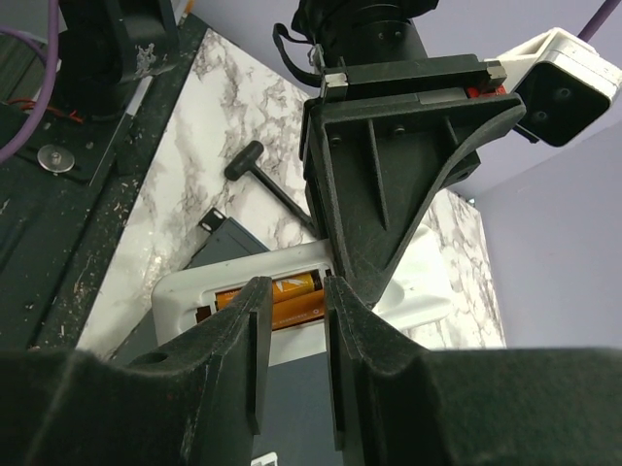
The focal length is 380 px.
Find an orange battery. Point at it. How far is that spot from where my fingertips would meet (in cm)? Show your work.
Where the fingertips would meet: pixel (297, 285), depth ≈ 14.9 cm
Orange battery: pixel (301, 310), depth ≈ 15.8 cm
Forward = object depth - fingertip depth = 15.8 - 14.9 = 0.9 cm
Right of the fingertips ≈ 0.1 cm
Down from the fingertips ≈ 1.2 cm
Distance = √(forward² + right² + down²) = √(0.9² + 0.1² + 1.2²) = 1.5 cm
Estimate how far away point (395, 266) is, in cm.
15.9
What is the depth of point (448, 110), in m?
0.169
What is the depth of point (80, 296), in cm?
34.5
